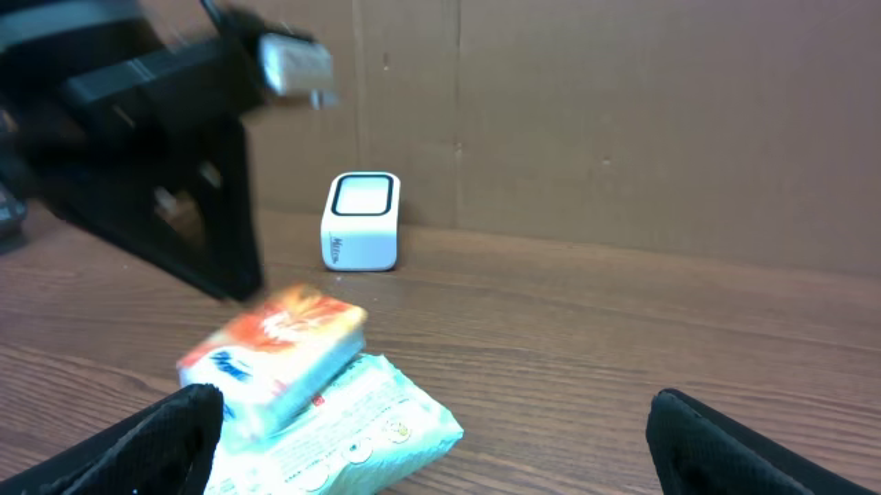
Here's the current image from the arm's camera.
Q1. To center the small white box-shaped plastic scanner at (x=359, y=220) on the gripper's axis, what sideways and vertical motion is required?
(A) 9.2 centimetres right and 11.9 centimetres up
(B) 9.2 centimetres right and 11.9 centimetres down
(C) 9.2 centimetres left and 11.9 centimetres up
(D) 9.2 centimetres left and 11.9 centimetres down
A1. (D)

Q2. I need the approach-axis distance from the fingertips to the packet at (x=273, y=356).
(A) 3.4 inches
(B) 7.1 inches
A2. (A)

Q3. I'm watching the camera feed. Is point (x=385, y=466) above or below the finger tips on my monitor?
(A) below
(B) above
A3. (A)

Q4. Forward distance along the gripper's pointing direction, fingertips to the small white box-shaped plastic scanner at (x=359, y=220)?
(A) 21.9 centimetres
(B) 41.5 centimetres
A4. (B)

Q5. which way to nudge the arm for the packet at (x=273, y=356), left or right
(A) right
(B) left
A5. (B)

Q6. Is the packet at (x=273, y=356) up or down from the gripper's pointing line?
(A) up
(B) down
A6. (B)

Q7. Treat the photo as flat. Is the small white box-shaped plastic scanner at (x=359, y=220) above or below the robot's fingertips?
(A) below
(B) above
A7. (B)

